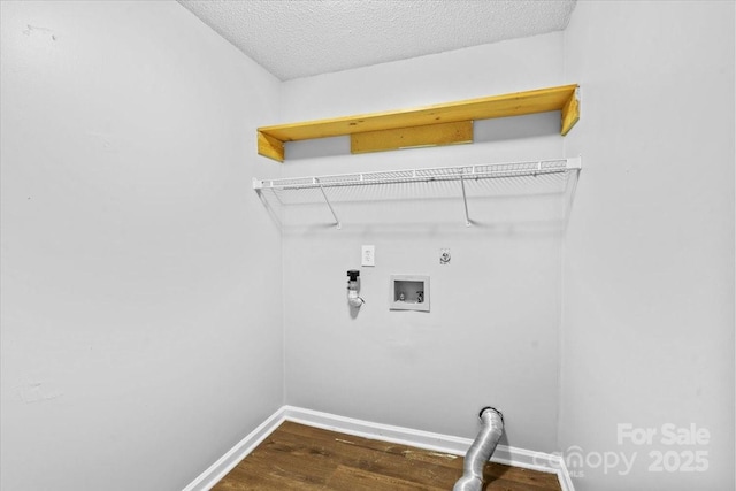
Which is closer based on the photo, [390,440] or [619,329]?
[619,329]

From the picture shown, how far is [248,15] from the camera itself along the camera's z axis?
157cm

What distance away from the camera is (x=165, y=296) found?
1.42 m

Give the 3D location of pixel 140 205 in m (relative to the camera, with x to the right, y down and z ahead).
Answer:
(-0.94, -0.17, 1.32)

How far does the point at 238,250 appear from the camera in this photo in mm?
1846

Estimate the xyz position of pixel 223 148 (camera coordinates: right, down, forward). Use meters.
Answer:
(-0.79, -0.53, 1.75)

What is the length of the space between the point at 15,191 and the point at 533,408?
2399 mm

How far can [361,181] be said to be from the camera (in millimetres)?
1821

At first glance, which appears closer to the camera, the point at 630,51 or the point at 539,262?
the point at 630,51

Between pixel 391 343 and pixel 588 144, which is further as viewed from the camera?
pixel 391 343

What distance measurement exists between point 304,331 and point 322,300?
265 millimetres

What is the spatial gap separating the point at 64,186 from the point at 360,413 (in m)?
1.92

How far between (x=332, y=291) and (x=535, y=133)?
1524 mm

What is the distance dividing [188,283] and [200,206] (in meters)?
0.38

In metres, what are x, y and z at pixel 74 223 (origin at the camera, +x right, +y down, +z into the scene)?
(-1.02, -0.08, 1.11)

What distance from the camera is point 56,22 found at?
105 centimetres

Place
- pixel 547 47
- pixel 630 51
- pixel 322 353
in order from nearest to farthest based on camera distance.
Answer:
pixel 630 51, pixel 547 47, pixel 322 353

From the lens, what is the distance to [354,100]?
207 centimetres

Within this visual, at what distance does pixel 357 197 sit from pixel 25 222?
1476 millimetres

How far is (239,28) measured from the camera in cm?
167

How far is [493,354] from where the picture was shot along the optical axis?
72.1 inches

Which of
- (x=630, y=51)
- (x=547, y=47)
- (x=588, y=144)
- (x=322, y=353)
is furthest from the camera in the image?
(x=322, y=353)

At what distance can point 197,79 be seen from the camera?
1590mm
